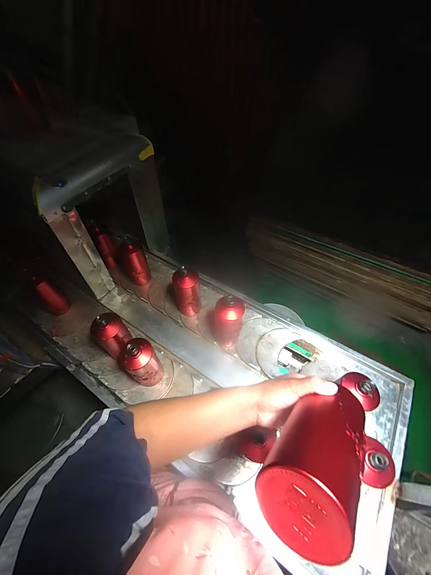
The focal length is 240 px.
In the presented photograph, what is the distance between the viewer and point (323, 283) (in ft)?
5.131

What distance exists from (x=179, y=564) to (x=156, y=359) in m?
0.575

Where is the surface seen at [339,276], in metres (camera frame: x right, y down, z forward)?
(0.743, -0.068, 1.497)

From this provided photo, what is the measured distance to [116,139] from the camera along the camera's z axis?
0.681 m

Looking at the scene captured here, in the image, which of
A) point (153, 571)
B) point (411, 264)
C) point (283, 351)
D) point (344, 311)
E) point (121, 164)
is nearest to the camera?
point (153, 571)

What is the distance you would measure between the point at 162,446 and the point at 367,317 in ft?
5.054

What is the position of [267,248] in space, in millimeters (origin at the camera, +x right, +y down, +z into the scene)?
(334, -259, 1597)

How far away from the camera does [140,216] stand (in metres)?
0.878

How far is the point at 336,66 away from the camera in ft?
3.634

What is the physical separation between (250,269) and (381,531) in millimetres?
1290

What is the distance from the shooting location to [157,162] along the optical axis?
4.789ft

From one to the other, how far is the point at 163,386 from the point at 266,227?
46.18 inches

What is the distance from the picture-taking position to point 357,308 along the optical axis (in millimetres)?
1527

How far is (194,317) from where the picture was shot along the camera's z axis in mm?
855

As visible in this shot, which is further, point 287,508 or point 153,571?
point 287,508

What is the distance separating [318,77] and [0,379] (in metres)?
1.780

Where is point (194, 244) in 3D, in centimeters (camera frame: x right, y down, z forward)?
(-15.2, -30.8, 170.4)

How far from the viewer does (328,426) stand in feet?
0.968

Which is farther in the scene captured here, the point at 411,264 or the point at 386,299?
the point at 386,299

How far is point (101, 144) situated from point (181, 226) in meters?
1.020

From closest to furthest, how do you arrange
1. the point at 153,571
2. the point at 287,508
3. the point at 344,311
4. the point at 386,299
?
the point at 153,571 → the point at 287,508 → the point at 386,299 → the point at 344,311

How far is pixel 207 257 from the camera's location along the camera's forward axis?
1697 millimetres

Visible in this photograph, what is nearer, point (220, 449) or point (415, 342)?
point (220, 449)
